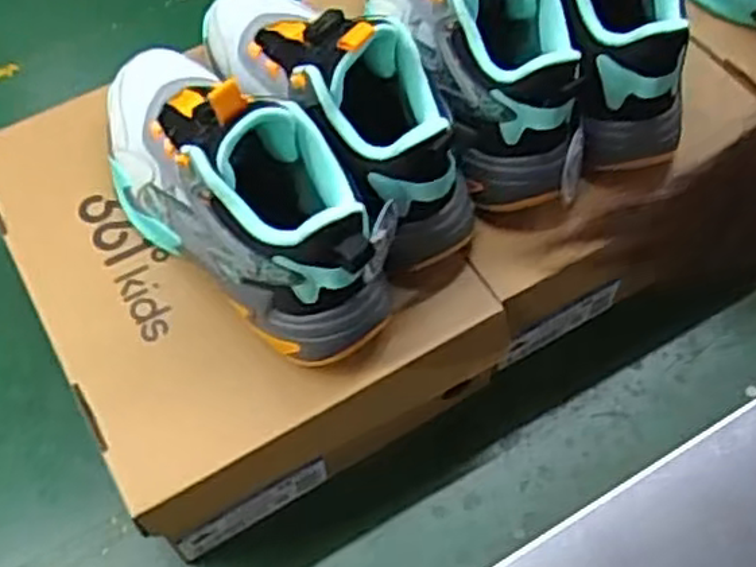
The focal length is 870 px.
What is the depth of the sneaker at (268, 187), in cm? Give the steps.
Edges: (111, 81), (391, 312)
Real size across the view ≈ 21.5 cm
Size in pixels = √((391 − 111)² + (312 − 81)²) = 363 px
Depth = focal length × real size ÷ size in pixels = 870 × 21.5 ÷ 363 = 51.5 cm
